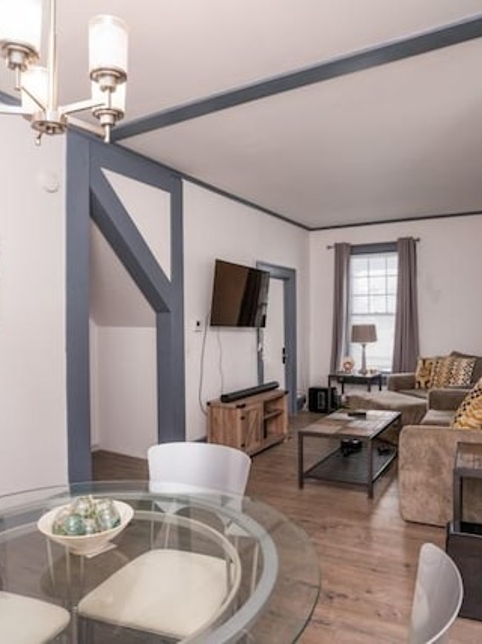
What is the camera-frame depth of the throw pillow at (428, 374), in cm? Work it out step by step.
Opposite edges: (430, 356), (421, 389)
Actual size across the view ≈ 40.7 cm
Size in the image = √((430 − 421)² + (389 − 356)²) = 34 px
Focal length ≈ 480 px
Distance from the camera = focal length × actual size ÷ size in the image = 480 × 40.7 ÷ 34 = 574.6 cm
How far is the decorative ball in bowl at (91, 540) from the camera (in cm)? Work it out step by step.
Opposite edges: (36, 526), (134, 516)
Actual size across the view ≈ 29.0 cm
Size in the image = √((134 − 36)² + (526 − 516)²) = 99 px
Distance from the camera = focal length × actual size ÷ size in the image = 480 × 29.0 ÷ 99 = 140.6 cm
